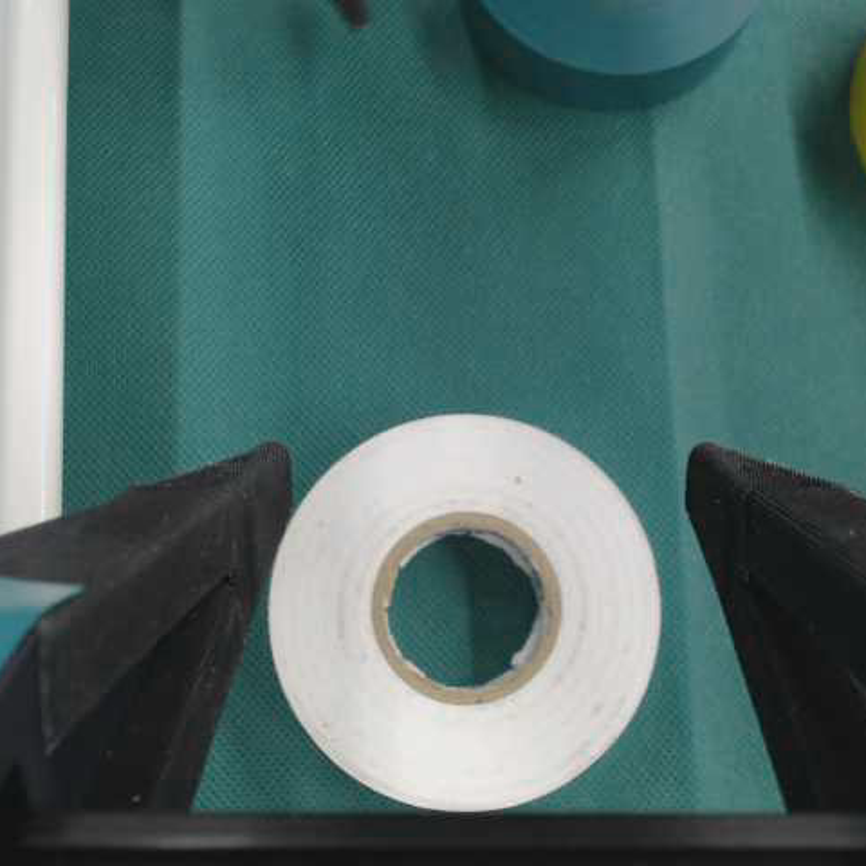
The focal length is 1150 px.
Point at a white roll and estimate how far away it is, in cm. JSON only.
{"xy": [497, 744], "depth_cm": 21.6}
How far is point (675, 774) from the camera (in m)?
0.235
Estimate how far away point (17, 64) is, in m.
0.204
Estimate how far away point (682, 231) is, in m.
0.257
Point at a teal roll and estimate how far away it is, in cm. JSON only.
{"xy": [580, 53], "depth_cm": 24.5}
